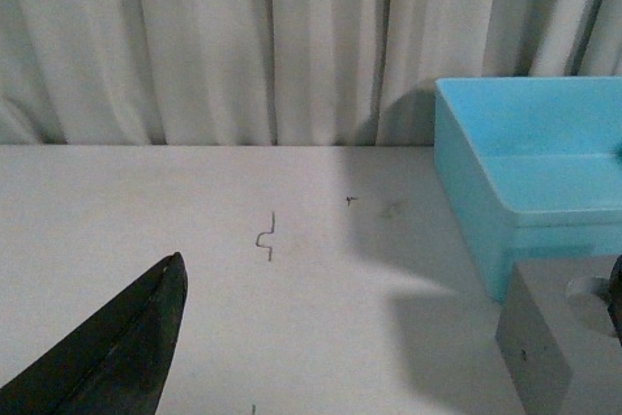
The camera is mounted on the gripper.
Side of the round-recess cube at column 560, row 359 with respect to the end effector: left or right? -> right
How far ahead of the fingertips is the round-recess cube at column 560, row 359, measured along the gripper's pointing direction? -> about 0.118 metres
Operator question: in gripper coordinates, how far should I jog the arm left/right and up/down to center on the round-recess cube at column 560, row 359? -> 0.117 metres to the right / 0.181 metres down
